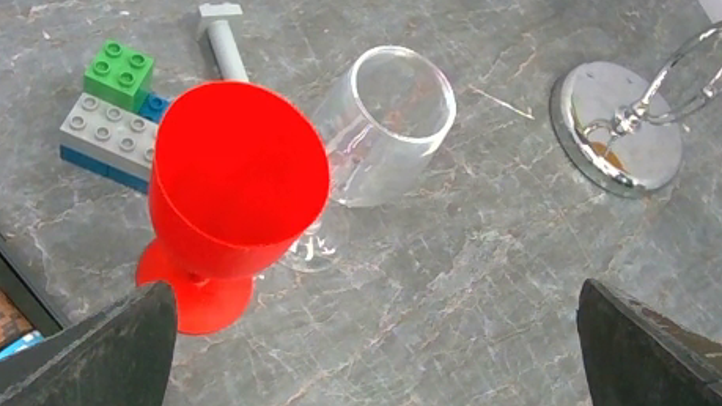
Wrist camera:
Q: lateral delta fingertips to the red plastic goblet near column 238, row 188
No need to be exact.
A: Left by 8cm.
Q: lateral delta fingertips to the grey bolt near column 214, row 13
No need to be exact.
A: Left by 13cm.
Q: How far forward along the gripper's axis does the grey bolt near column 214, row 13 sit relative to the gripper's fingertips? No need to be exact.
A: 35cm.
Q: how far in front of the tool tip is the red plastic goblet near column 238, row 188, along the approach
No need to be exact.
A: 17cm.
